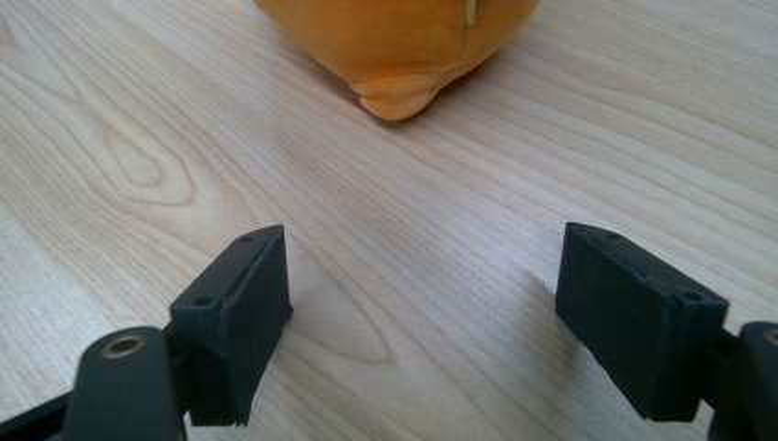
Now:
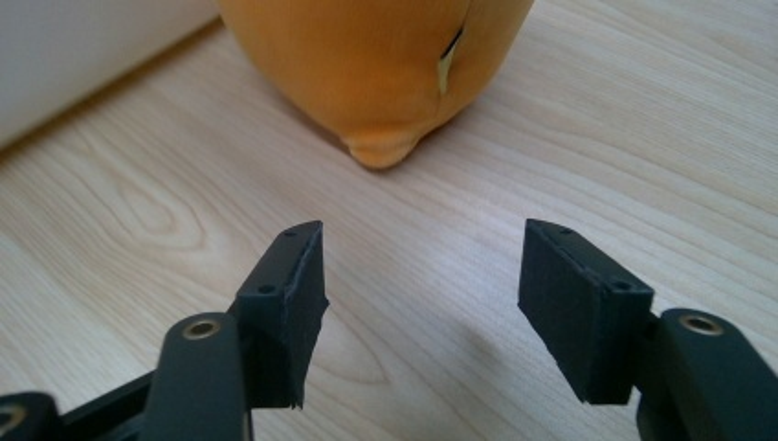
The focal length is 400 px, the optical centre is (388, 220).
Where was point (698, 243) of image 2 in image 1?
[773, 217]
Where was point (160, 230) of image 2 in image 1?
[146, 183]
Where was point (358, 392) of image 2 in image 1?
[357, 372]
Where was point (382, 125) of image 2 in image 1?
[397, 67]
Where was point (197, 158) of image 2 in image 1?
[192, 108]
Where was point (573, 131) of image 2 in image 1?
[620, 87]
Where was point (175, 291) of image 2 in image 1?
[157, 249]
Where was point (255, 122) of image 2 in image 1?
[258, 71]
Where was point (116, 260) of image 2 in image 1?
[96, 214]
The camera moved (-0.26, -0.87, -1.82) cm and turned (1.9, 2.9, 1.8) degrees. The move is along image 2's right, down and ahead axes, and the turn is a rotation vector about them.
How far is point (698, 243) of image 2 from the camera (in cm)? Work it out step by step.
Match in image 1: (773, 217)
Lens distortion: small
Corrected for the turn = (773, 217) rotated by (-1.9, -2.9, -1.8) degrees = (736, 219)
Parallax in x = 736 − 698 = 38 px
Pixels from centre = 736 − 388 = 348 px
Depth = (focal length × move right − pixels from centre × move ahead) ÷ parallax = (400 × (-0.26) − 348 × (-1.82)) ÷ 38 = (-104 − (-633.36)) ÷ 38 = 529.36 ÷ 38 = 13.9 cm
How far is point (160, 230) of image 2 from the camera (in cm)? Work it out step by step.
Match in image 1: (146, 183)
Lens distortion: small
Corrected for the turn = (146, 183) rotated by (-1.9, -2.9, -1.8) degrees = (117, 204)
Parallax in x = 117 − 160 = -43 px
Pixels from centre = 117 − 388 = -271 px
Depth = (focal length × move right − pixels from centre × move ahead) ÷ parallax = (400 × (-0.26) − (-271) × (-1.82)) ÷ (-43) = (-104 − 493.22) ÷ (-43) = -597.22 ÷ (-43) = 13.9 cm
